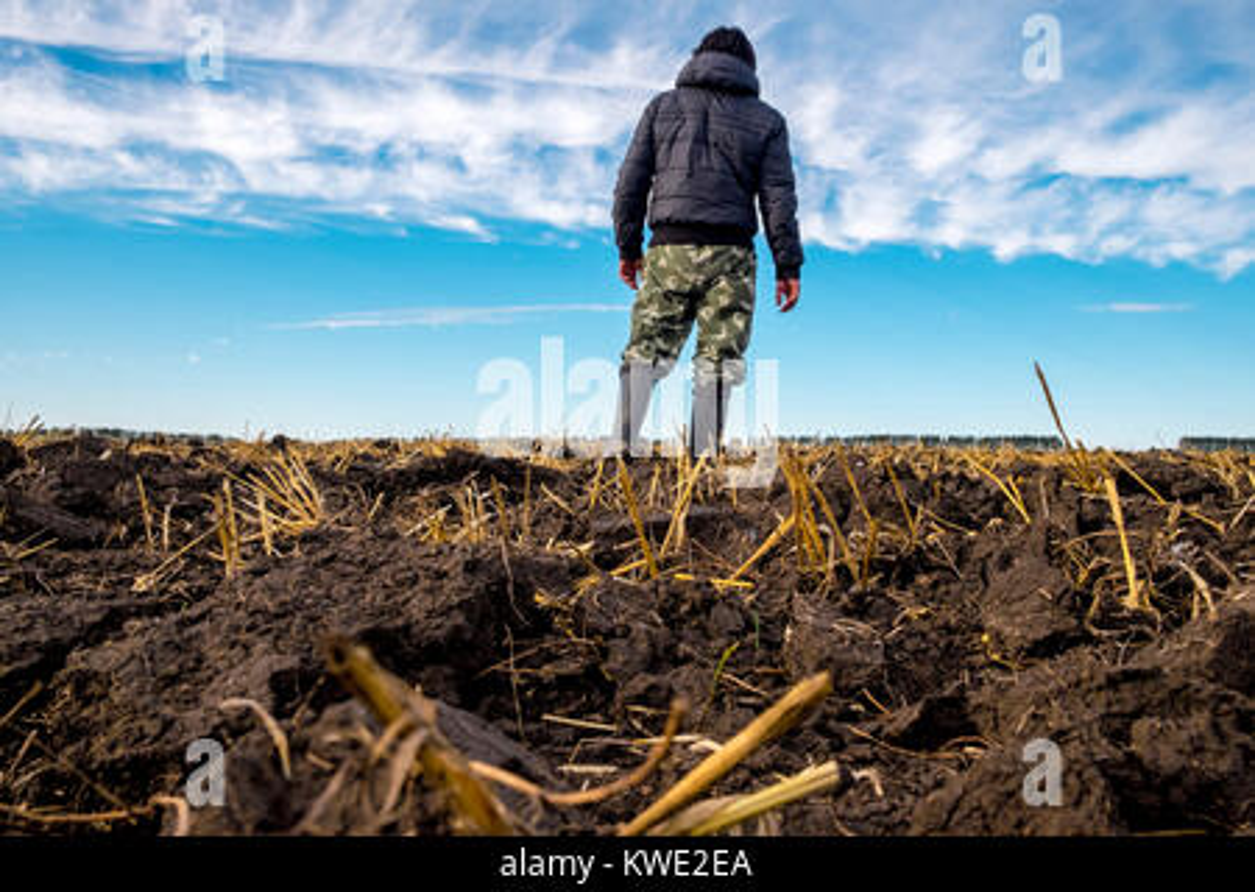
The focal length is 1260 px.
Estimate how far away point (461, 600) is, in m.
2.334
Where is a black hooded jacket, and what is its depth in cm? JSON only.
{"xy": [709, 168], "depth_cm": 488.5}
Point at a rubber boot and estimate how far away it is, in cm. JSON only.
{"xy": [634, 408], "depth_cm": 489.6}
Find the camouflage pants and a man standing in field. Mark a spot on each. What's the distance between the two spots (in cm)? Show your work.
Camouflage pants: at (690, 302), depth ~ 497.6 cm
Man standing in field: at (704, 235), depth ~ 489.9 cm
Difference across the image ~ 25.6 cm
Depth difference = 497.6 - 489.9 = 7.7 cm
Straight-line distance = sqrt(difference across the image**2 + depth difference**2) = sqrt(25.6**2 + 7.7**2) = 26.7 cm
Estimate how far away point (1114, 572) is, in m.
2.593
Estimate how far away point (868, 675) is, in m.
2.399
